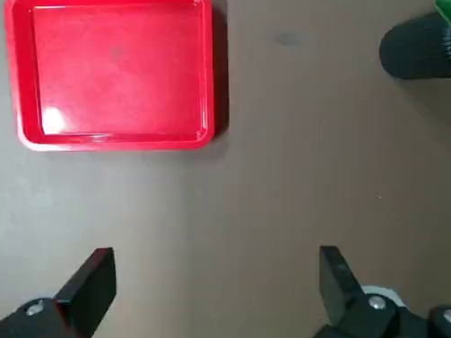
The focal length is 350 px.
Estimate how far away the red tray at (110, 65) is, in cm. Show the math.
Real span ~ 32.9 cm
Edges: (10, 70), (212, 65)
Span in the image = sqrt((212 - 10)**2 + (70 - 65)**2) = 202 px
Distance from the camera = focal length * real span / span in the image = 350 * 32.9 / 202 = 57.0 cm
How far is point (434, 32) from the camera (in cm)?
42.1
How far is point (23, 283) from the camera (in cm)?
64.0
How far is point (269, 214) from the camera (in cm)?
61.7
